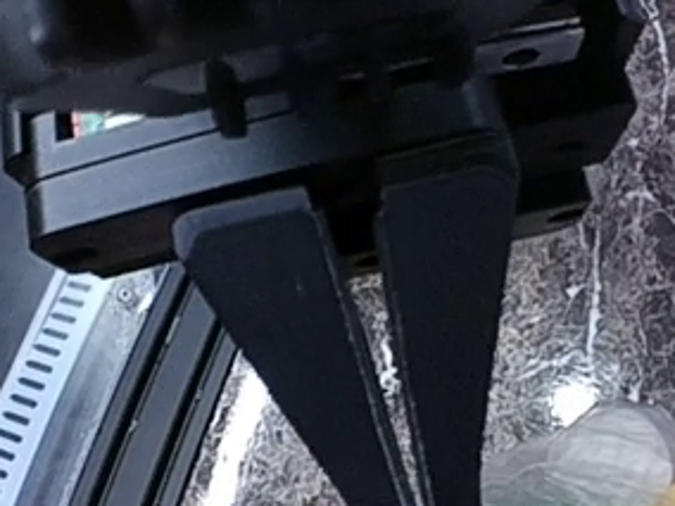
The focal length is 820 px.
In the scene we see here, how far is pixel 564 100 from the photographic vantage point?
0.430ft

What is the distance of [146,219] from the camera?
0.113 m

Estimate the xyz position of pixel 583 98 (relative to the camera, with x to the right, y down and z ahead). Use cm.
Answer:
(4.1, -2.6, 13.1)

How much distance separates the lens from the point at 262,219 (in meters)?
0.108

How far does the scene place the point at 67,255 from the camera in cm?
12.3

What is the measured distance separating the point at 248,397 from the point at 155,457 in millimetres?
60

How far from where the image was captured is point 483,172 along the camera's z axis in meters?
0.107

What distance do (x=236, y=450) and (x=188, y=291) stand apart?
4.13 inches

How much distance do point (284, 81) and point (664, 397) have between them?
14.75 inches

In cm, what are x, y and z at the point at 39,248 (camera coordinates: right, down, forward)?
(-4.4, -0.1, 11.5)

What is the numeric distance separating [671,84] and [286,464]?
1.213ft

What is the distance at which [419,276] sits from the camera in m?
0.109

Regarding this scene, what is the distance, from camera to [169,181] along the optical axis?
11.0cm

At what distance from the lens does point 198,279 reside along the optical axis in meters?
0.110

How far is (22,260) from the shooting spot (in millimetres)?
489

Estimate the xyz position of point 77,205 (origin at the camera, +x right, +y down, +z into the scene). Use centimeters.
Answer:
(-3.7, -0.7, 11.2)

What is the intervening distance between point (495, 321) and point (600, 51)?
0.164ft
